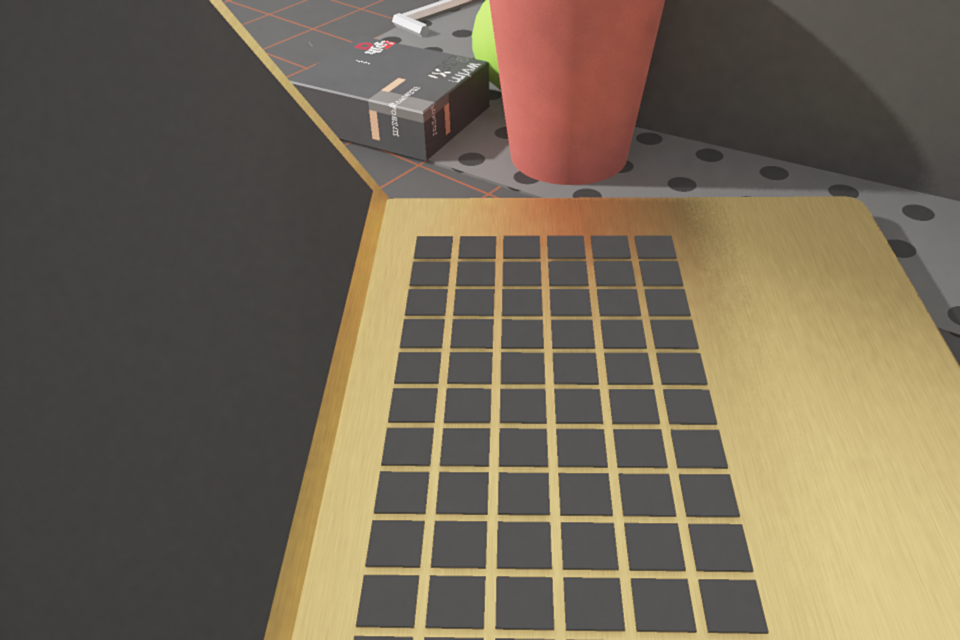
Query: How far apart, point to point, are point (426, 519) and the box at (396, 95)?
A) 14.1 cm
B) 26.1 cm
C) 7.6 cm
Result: B
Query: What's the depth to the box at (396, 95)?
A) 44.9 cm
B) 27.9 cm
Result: A
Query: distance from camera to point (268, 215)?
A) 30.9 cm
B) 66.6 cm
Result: A
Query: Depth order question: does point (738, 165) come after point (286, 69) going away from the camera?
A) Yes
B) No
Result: B
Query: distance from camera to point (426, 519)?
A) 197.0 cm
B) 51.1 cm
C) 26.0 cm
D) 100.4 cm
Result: C
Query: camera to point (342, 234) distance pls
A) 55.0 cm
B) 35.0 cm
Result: B
